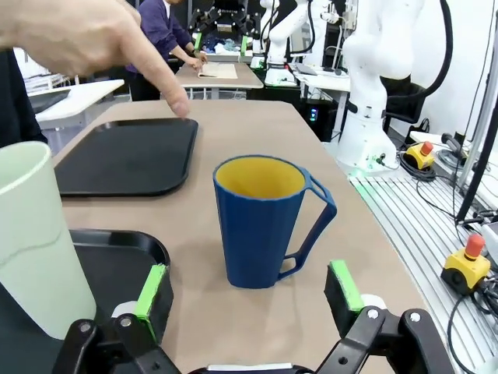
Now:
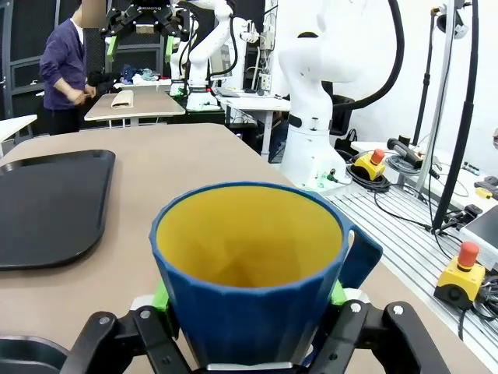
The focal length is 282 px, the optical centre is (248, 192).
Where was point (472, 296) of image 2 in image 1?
[471, 284]
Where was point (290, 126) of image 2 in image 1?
[348, 111]
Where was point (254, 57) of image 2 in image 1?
[335, 35]
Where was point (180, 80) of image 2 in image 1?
[261, 54]
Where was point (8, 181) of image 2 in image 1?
[109, 136]
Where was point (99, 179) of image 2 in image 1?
[185, 141]
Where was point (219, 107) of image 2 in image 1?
[295, 83]
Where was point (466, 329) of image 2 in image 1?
[460, 312]
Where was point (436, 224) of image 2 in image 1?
[459, 216]
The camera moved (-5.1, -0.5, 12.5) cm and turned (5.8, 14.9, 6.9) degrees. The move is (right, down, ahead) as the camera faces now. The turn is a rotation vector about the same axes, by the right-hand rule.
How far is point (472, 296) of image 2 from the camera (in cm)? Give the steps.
Match in image 1: (471, 284)
Lens distortion: too large to triangulate
Depth ≈ 33.5 cm
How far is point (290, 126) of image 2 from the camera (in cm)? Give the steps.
Match in image 1: (348, 111)
Lens distortion: too large to triangulate
Depth ≈ 72.4 cm
